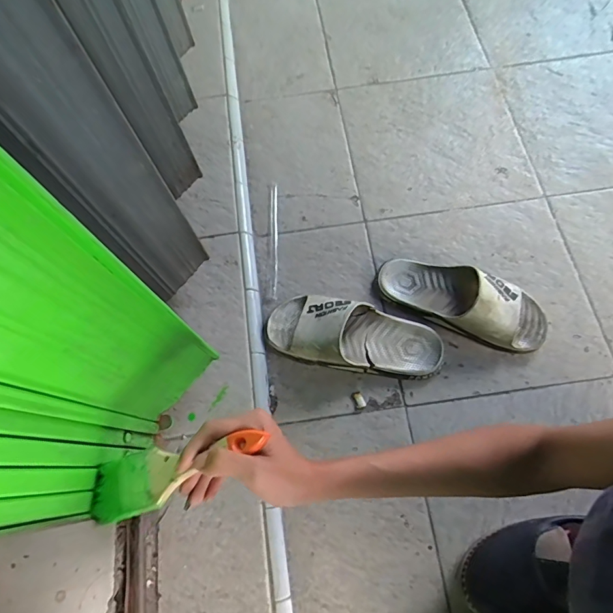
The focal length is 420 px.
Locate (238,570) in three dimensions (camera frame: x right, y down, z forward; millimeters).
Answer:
(-79, 308, 488)

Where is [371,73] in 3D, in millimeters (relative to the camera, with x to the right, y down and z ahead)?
(122, -437, 784)

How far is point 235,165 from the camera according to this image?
715 mm

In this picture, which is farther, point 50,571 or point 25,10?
point 50,571

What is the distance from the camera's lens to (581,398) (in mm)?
558

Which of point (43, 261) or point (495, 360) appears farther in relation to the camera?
point (495, 360)

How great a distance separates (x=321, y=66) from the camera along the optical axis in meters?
0.808

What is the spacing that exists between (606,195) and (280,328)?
1.843 feet

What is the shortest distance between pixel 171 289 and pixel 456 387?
16.24 inches

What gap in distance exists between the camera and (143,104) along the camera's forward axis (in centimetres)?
49.8

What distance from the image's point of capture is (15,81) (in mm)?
283

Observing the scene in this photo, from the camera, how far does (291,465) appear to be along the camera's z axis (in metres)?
0.347

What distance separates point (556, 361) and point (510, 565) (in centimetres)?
26.6

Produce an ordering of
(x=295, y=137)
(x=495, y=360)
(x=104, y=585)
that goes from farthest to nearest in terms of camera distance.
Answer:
(x=295, y=137) > (x=495, y=360) > (x=104, y=585)

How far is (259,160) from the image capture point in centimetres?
72.7

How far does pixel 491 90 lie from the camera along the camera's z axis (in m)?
0.757

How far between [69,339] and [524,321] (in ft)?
1.822

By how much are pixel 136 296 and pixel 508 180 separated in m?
0.619

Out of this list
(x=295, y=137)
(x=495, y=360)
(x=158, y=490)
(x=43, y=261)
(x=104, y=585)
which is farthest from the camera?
(x=295, y=137)

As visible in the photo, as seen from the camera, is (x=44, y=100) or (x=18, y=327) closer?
(x=18, y=327)

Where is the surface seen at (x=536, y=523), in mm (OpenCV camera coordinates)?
(265, 251, 483)

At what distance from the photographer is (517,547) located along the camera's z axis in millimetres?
478

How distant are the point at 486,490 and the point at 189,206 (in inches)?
22.24
